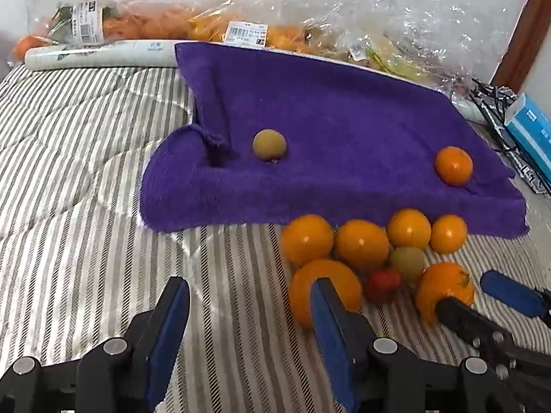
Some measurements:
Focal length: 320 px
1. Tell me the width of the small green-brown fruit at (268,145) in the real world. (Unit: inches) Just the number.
1
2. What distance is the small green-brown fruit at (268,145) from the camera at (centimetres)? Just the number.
24
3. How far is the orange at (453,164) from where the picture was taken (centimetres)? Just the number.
27
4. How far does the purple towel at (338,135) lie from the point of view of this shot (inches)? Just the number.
12
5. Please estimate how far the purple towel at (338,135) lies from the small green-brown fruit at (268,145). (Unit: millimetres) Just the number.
95
